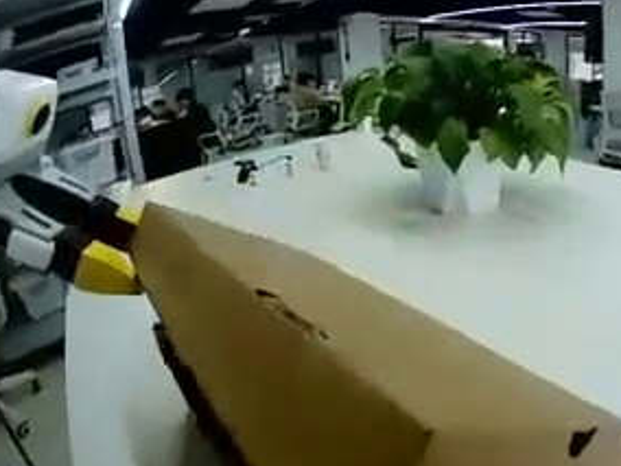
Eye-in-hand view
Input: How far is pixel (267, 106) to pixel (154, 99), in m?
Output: 1.71 m
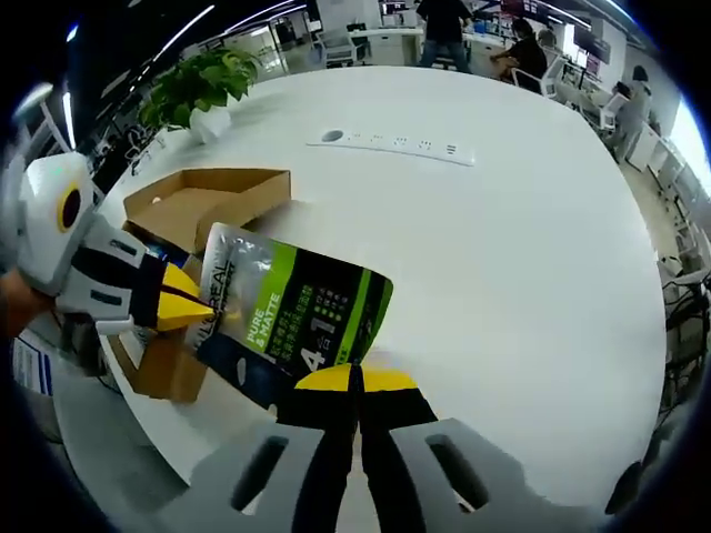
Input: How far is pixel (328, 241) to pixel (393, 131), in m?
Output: 0.25 m
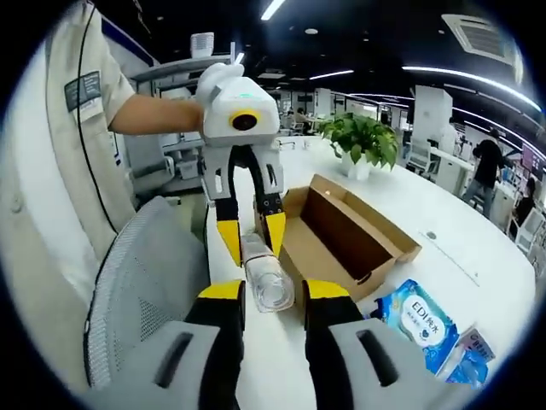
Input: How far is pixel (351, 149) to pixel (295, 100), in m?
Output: 6.48 m
